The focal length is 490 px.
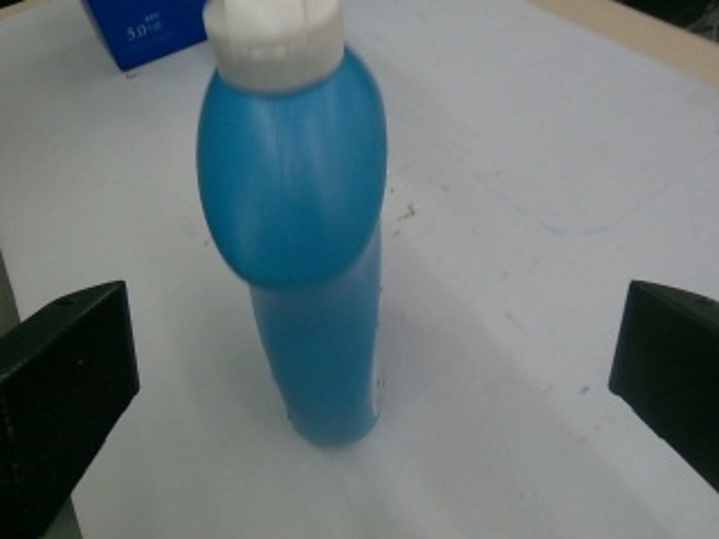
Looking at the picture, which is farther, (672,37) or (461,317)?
(672,37)

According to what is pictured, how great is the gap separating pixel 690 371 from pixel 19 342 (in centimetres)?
10.4

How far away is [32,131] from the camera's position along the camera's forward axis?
1.316 feet

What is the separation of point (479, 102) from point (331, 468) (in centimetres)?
29.5

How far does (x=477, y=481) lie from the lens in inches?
8.86

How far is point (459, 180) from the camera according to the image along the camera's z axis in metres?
0.34

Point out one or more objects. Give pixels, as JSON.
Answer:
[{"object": "bottle", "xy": [302, 225]}]

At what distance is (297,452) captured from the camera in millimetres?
236

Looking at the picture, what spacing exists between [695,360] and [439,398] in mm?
177

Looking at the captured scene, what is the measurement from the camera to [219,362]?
266mm

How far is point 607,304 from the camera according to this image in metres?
0.28

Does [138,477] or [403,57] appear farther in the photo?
[403,57]

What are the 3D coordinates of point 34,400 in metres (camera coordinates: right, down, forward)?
(-0.044, 0.018, 0.063)

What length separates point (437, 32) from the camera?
454 millimetres

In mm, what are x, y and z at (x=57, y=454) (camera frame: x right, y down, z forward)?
(-44, 27, 67)

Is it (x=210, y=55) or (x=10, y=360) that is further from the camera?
(x=210, y=55)

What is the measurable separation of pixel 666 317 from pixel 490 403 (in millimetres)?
172

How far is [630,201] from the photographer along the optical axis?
0.32 m
